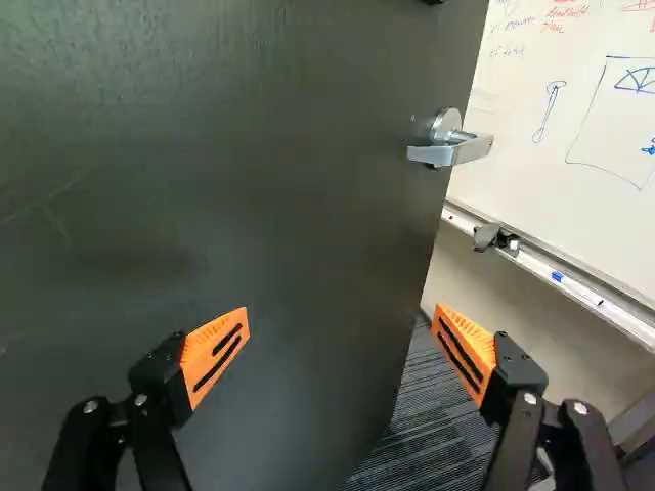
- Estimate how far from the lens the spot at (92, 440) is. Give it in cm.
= 8.7
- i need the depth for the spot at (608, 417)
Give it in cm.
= 63.3
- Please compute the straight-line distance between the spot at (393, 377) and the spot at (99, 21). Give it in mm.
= 781
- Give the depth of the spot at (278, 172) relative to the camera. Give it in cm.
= 20.2
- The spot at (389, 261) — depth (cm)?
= 38.7
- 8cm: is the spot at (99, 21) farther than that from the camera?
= Yes
